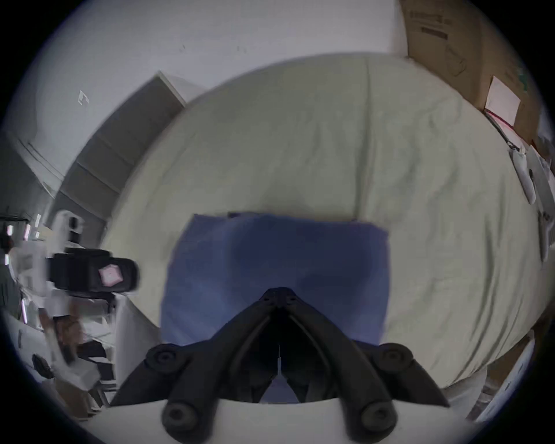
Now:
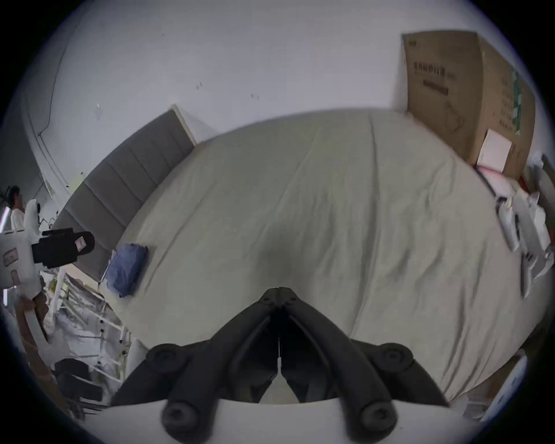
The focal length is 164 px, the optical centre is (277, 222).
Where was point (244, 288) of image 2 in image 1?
[217, 214]
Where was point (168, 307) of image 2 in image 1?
[148, 253]
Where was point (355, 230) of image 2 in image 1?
[346, 141]
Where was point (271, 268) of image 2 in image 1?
[247, 187]
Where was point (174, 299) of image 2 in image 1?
[153, 243]
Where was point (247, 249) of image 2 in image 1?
[223, 174]
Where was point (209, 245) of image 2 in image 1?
[187, 181]
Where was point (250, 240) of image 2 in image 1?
[227, 166]
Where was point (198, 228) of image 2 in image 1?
[179, 169]
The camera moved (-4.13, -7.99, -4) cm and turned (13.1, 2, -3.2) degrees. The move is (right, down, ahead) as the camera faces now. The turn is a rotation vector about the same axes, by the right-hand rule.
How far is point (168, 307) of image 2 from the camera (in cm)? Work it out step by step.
Match in image 1: (148, 253)
Lens distortion: too large to triangulate
Depth by eye ≈ 27.7 cm
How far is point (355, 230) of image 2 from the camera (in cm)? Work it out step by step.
Match in image 1: (346, 141)
Lens distortion: too large to triangulate
Depth by eye ≈ 27.9 cm
